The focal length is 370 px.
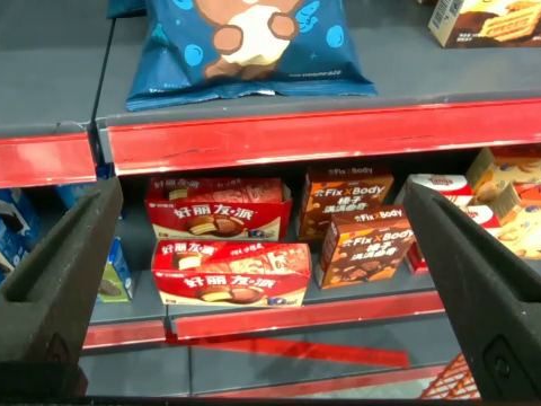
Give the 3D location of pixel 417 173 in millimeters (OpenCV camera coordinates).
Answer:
(304, -63, 800)

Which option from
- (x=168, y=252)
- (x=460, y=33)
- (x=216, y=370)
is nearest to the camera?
(x=460, y=33)

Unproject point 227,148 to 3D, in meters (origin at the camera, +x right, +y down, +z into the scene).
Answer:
(-0.038, -0.048, 0.319)

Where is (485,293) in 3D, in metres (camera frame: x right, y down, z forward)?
(0.050, 0.021, 0.091)

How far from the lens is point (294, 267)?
640mm

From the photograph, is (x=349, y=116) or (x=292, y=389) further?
(x=292, y=389)

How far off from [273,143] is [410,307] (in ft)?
2.150

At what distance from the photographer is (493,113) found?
372mm

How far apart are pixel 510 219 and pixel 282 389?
0.721 m

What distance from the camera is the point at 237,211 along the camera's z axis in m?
0.693

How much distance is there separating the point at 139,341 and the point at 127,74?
554mm

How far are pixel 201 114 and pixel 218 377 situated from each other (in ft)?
2.994

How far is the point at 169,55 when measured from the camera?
0.960 feet

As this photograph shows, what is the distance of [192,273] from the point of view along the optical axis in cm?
61.2

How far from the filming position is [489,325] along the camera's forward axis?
0.090 meters

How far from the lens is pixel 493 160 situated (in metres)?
0.738

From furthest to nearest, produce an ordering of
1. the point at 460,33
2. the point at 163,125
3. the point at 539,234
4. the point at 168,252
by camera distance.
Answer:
the point at 539,234 > the point at 168,252 > the point at 460,33 > the point at 163,125

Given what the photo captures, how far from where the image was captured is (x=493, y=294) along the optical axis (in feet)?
0.288

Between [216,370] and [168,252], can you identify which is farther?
[216,370]

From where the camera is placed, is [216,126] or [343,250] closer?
[216,126]

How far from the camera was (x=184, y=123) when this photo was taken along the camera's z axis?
303 mm

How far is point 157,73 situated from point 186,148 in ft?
0.213

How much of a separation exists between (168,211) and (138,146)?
387mm
